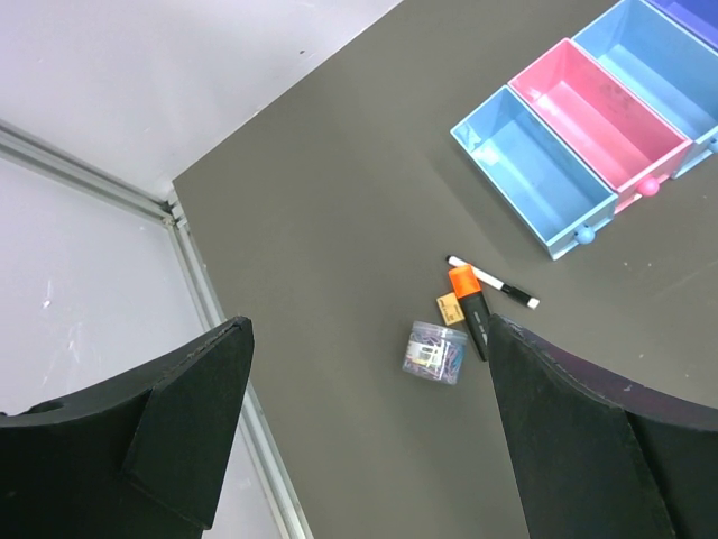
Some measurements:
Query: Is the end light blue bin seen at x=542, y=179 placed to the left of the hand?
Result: nope
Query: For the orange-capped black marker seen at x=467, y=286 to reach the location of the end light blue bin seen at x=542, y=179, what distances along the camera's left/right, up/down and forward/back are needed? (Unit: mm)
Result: 90 mm to the right, 121 mm up, 16 mm forward
